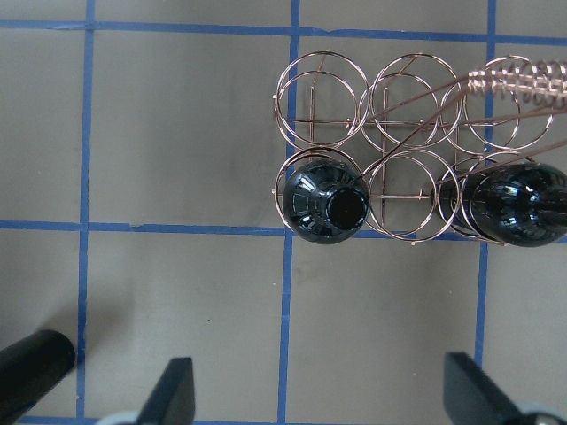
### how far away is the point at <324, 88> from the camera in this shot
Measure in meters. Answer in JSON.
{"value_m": 0.488}

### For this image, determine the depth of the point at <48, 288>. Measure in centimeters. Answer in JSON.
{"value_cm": 48.9}

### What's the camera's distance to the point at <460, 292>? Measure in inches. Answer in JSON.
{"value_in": 19.5}

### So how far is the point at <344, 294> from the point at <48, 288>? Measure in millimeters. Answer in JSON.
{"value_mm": 355}

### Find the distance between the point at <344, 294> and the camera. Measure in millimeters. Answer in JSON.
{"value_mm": 494}

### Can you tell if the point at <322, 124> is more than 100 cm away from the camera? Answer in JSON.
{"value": false}

